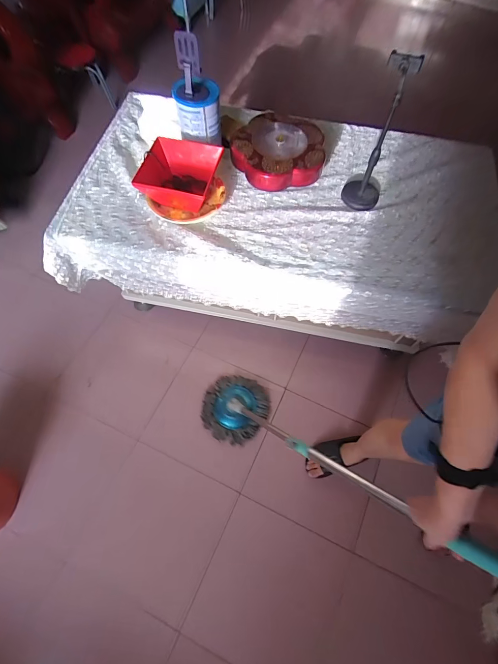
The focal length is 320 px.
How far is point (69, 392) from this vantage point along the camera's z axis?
127.4 cm

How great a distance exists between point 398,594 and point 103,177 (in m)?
1.681

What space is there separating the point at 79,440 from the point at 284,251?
999 mm

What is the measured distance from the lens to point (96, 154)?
3.511 feet

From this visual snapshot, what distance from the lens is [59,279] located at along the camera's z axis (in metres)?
1.038

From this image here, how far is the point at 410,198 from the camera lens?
102.5 centimetres

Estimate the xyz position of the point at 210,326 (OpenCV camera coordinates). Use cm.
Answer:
(-15.8, -2.1, 130.1)

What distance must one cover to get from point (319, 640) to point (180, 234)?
136.8 cm

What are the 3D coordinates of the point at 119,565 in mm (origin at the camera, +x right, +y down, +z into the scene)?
(-416, 749, 987)

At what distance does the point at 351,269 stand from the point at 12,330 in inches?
54.19

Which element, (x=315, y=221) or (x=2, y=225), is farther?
(x=2, y=225)

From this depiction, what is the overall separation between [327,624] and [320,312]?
1048 millimetres

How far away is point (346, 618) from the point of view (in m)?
1.023

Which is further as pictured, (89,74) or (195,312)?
(89,74)

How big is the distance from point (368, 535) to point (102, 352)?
1236mm

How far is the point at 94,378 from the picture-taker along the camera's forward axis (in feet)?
4.261

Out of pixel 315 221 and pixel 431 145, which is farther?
pixel 431 145

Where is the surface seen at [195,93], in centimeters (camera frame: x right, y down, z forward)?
(-14.7, -66.0, 91.5)

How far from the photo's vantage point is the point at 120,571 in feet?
3.222

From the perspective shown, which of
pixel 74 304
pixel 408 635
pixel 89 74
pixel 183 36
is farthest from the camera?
pixel 89 74

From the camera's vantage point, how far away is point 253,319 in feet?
4.055

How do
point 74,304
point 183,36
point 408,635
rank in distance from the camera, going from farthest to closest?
point 74,304 > point 408,635 > point 183,36

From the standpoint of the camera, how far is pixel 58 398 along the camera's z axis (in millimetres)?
1266
